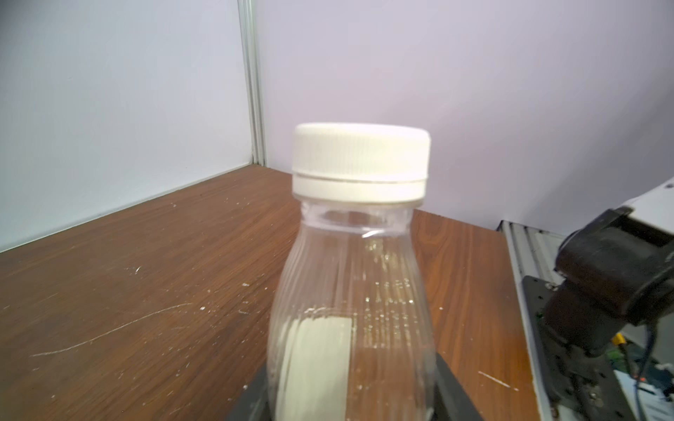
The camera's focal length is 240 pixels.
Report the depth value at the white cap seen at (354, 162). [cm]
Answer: The white cap seen at (354, 162) sits 5.9 centimeters from the camera.
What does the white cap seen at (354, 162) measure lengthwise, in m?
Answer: In real life, the white cap seen at (354, 162) is about 0.037 meters long.
